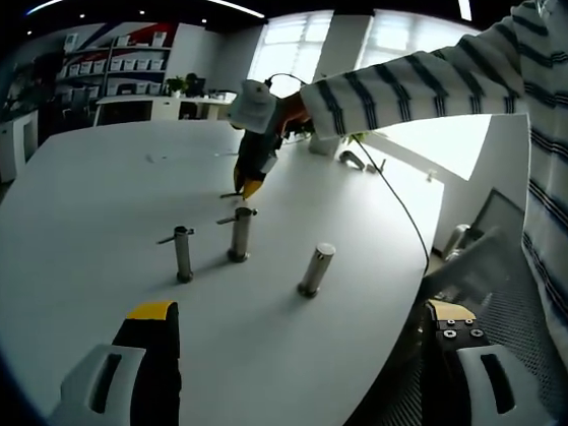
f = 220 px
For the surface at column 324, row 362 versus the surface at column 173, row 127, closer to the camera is the surface at column 324, row 362.
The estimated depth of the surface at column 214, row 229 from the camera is 30 centimeters.
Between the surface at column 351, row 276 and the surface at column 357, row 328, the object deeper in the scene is the surface at column 351, row 276.
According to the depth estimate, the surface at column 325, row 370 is 16 centimeters from the camera.
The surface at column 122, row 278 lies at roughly 18 centimeters from the camera.
